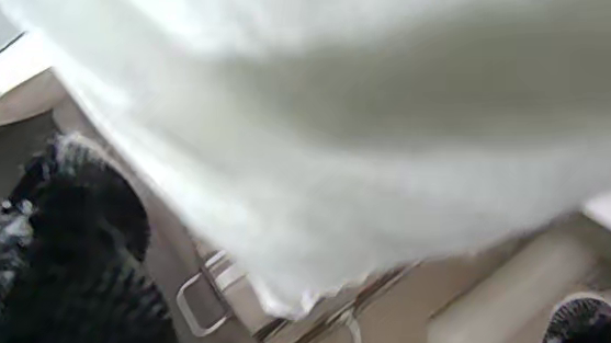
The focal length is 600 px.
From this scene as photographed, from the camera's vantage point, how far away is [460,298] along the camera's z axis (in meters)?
0.493

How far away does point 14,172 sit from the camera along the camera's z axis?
0.891 metres

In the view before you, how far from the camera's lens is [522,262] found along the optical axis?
49.1 cm

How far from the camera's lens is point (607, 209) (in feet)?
1.410

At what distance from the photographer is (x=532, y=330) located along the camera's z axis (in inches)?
17.73

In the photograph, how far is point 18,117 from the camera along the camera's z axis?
978mm

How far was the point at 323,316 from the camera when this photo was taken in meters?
0.540

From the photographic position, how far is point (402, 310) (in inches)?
20.02

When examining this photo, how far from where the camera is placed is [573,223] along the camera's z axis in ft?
1.637
